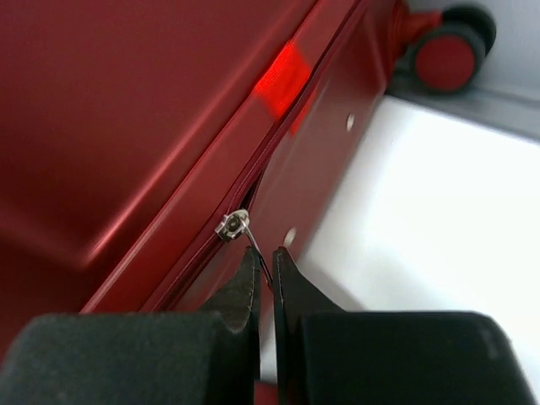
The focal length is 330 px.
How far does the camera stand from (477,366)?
0.031 metres

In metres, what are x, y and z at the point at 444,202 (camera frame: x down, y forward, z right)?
(-0.003, 0.221, 0.113)

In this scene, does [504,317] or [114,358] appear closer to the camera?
[114,358]

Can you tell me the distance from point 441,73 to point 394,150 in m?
0.080

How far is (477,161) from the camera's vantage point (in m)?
0.227

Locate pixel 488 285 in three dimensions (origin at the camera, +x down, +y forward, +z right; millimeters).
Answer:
(44, 184, 119)

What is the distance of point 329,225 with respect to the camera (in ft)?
0.827

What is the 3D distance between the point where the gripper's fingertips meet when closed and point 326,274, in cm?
9.5

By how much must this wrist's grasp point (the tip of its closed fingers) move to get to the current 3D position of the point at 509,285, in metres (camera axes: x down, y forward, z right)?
(0.022, 0.031, 0.131)

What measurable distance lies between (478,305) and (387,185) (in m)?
0.101

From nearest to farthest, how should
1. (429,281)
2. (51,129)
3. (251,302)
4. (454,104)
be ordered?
(251,302) → (51,129) → (429,281) → (454,104)

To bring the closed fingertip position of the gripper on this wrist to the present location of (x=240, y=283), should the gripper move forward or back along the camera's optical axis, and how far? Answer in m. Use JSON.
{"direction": "back", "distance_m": 0.048}

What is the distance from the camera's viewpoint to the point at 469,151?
0.233 meters

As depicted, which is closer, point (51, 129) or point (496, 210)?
point (51, 129)

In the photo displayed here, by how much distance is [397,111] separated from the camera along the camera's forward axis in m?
0.282

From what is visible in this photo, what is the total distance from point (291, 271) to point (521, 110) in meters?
0.239

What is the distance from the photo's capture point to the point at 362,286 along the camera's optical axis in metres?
0.216

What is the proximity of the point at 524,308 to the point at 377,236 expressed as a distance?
0.089 m

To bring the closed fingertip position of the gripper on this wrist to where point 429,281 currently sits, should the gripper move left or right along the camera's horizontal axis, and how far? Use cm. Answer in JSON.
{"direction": "right", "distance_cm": 9.5}

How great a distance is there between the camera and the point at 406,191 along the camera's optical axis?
23.8cm

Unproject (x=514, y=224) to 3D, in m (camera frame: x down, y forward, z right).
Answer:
(0.011, 0.195, 0.142)

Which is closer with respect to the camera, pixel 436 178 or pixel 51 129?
pixel 51 129

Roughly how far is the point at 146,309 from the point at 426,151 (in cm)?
21.9

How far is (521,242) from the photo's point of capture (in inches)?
7.42

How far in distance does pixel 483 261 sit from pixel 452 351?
192 mm

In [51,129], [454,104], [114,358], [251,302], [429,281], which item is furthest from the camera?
[454,104]

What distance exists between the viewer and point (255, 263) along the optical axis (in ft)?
0.397
